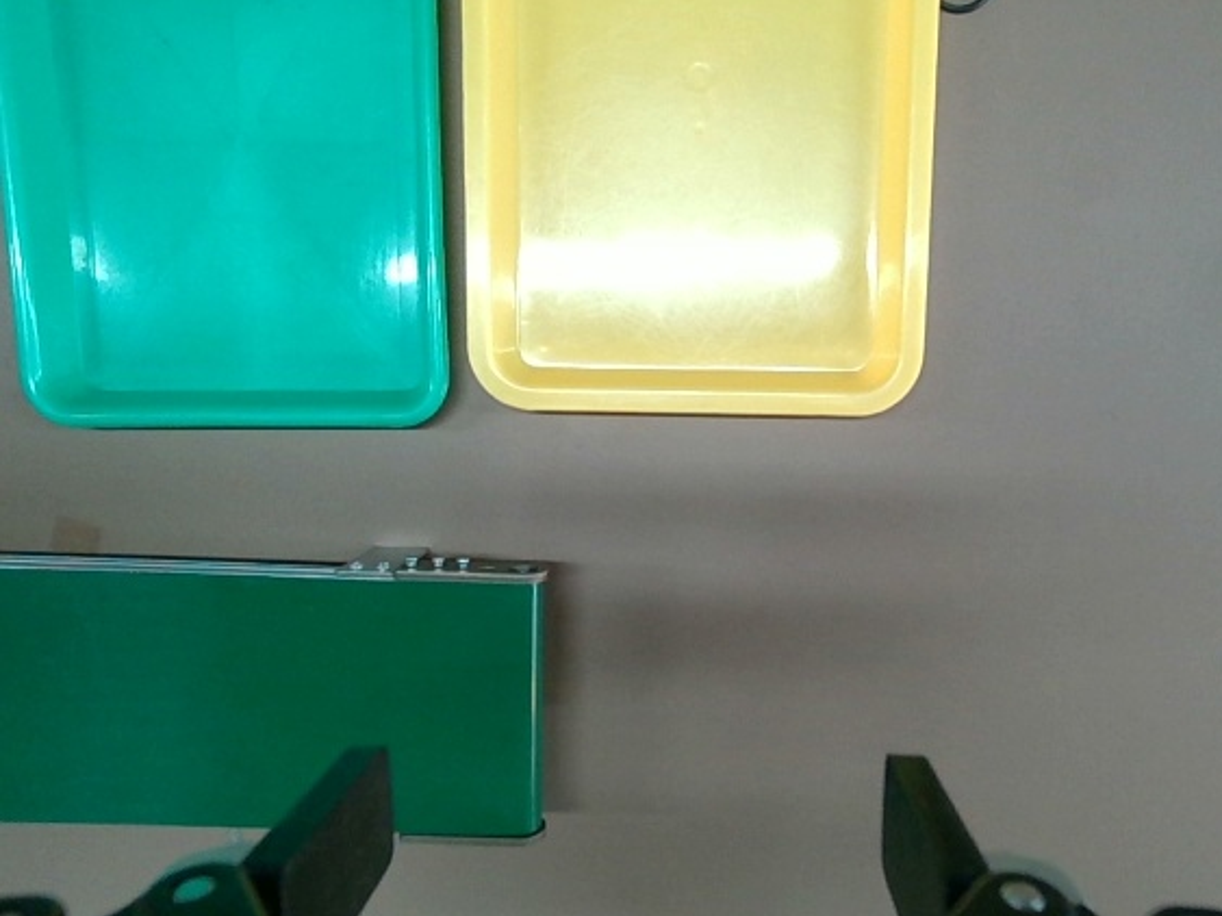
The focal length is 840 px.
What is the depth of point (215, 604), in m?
0.462
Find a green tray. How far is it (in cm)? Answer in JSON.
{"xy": [220, 111], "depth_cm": 49.5}
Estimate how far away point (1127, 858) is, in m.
0.553
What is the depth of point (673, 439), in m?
0.518
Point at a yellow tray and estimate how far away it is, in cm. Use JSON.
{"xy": [697, 140], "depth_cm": 49.6}
